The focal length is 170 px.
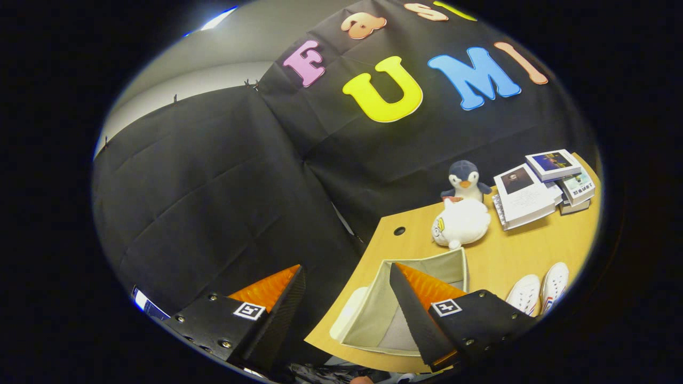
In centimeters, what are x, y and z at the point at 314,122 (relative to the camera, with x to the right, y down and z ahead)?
(-17.1, -47.2, 85.0)

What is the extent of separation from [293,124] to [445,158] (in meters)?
0.836

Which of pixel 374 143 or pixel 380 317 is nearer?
pixel 380 317

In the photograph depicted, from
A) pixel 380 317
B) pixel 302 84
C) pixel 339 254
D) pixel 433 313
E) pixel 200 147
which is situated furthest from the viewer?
pixel 339 254

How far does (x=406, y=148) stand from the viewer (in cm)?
72.9

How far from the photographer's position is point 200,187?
57.1cm

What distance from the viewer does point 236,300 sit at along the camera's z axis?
0.067 meters

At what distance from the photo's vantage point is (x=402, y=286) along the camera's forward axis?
0.357 ft

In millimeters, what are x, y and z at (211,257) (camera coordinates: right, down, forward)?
(-568, 283, 536)

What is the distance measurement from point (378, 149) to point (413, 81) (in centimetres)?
41.0

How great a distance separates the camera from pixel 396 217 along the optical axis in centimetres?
85.0

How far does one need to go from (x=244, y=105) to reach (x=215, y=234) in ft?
2.755

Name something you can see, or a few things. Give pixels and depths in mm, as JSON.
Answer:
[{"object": "storage box", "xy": [373, 312], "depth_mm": 302}]

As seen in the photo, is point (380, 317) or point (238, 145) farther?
point (238, 145)

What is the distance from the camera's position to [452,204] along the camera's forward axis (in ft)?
1.569

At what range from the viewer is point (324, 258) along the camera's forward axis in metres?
0.959

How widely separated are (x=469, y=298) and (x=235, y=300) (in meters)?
0.132

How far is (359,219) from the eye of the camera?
111.1 centimetres
